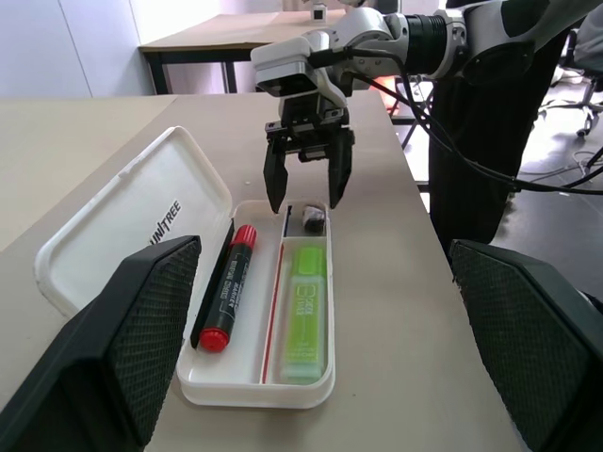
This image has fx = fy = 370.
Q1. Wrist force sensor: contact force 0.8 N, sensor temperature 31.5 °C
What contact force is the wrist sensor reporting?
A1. 0.8 N

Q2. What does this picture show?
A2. A robot arm's gripper is over an open white pencil case on a table, with markers and other small items inside the case.

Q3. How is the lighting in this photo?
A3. The scene is brightly and fairly evenly lit, with the table and case easy to see.

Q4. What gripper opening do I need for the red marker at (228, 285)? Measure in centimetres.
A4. 1.6 centimeters

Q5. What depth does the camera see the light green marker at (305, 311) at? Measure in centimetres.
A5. 24.6 centimeters

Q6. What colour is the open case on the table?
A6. White

